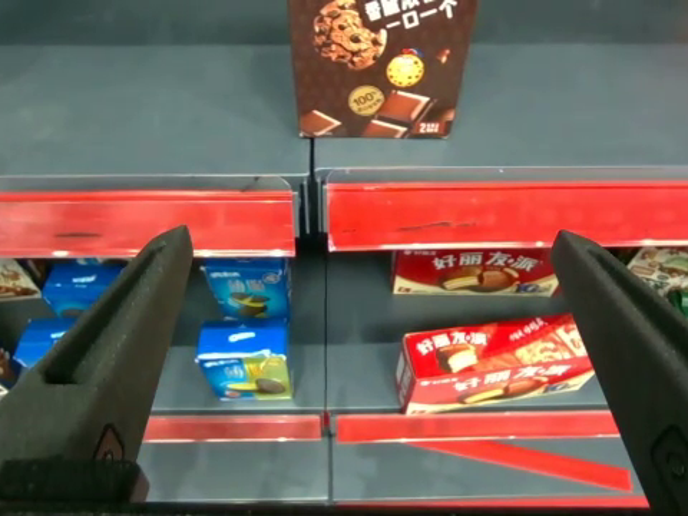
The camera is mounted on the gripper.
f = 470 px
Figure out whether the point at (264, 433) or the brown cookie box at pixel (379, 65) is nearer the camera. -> Of the point at (264, 433) and the brown cookie box at pixel (379, 65), the one nearer the lens is the brown cookie box at pixel (379, 65).
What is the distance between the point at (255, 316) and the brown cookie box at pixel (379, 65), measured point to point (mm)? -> Going straight from the point at (255, 316) to the brown cookie box at pixel (379, 65) covers 440 millimetres.
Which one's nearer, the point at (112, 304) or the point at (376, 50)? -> Comparing the point at (112, 304) with the point at (376, 50), the nearer to the camera is the point at (112, 304).
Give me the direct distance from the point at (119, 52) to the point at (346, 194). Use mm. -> The straight-line distance between the point at (119, 52) and the point at (346, 194) is 212 millimetres.
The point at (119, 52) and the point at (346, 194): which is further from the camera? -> Between the point at (119, 52) and the point at (346, 194), the one lying at greater depth is the point at (119, 52).
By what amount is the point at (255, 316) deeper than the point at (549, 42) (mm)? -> The depth offset of the point at (255, 316) relative to the point at (549, 42) is 260 millimetres.
